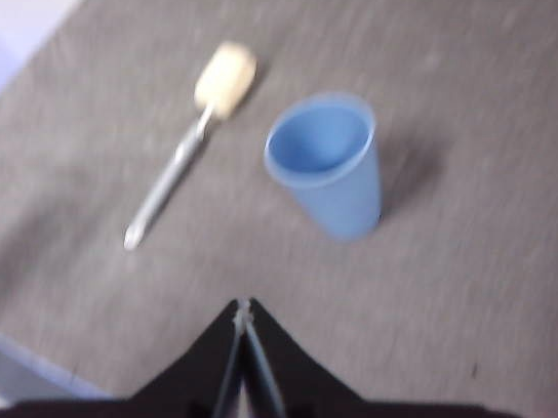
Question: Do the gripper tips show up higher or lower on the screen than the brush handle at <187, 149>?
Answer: Lower.

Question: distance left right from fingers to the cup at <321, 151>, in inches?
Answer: 2.7 right

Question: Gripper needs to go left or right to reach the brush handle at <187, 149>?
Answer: left

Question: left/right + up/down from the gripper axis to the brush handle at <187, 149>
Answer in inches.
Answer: 2.6 left and 1.8 down

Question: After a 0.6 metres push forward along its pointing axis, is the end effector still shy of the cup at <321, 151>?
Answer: No.

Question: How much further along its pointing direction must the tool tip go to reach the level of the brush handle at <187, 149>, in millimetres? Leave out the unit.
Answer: 428

